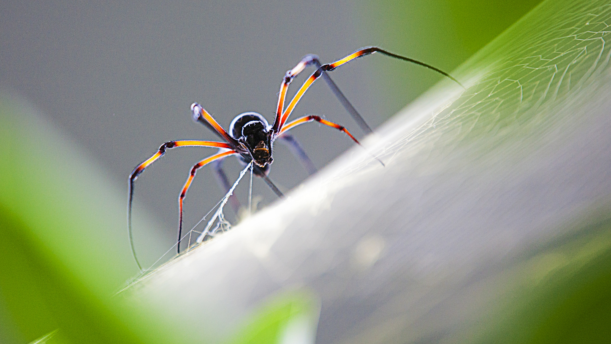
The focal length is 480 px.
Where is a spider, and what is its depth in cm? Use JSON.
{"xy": [261, 134], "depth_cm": 11.9}
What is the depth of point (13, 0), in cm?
15.2
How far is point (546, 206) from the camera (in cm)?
4.4
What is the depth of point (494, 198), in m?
0.046
